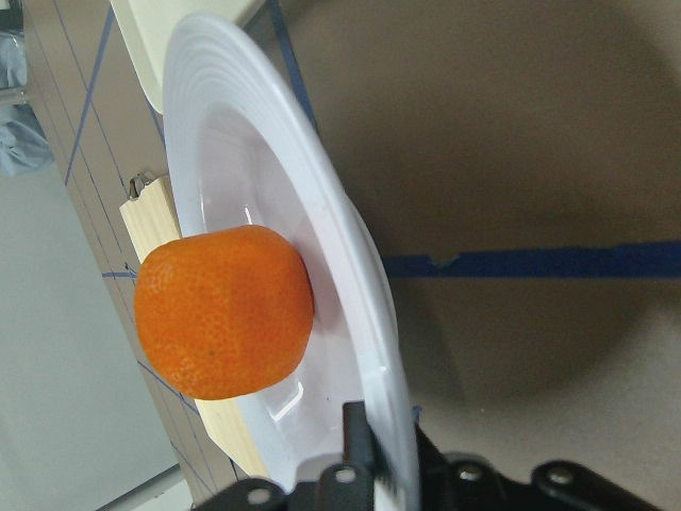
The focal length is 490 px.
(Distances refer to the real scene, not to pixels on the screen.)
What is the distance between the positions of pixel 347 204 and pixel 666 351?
0.301 feet

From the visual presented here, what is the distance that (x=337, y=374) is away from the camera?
212 millimetres

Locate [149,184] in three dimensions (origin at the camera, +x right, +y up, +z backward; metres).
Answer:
(-0.179, 0.066, -0.459)

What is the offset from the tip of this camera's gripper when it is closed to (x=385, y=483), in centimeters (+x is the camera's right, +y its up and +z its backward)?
(-0.1, 0.0, 3.5)

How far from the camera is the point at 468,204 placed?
0.163 m

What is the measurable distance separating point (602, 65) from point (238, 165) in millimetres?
153

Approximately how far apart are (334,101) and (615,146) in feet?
0.377

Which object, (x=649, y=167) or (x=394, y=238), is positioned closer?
(x=649, y=167)

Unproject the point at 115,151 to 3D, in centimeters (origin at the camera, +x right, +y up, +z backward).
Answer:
(-27.6, 12.6, -60.2)

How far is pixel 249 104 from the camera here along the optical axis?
0.153 m

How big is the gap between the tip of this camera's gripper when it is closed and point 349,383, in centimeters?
4.7

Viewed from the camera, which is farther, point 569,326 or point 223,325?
point 223,325

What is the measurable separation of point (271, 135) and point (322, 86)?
8.2cm

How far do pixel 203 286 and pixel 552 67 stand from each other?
13.1cm

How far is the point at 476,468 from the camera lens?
4.37 inches

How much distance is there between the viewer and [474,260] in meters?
0.170

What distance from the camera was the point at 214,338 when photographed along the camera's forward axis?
0.177m

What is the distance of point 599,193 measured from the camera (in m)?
0.128

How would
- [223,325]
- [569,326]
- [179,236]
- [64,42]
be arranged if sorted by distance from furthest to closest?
[64,42] > [179,236] > [223,325] > [569,326]

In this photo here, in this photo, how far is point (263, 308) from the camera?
184mm

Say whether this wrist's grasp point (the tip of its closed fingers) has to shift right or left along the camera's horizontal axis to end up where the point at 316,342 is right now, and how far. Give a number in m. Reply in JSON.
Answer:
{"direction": "left", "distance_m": 0.023}

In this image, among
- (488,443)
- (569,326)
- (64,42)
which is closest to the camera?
(569,326)

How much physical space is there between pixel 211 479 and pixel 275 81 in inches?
36.35

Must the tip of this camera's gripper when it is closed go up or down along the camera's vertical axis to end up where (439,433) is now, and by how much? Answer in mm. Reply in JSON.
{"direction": "down", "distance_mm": 24}

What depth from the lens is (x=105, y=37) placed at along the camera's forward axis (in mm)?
462

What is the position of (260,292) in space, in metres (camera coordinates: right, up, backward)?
(-0.031, -0.014, -0.186)
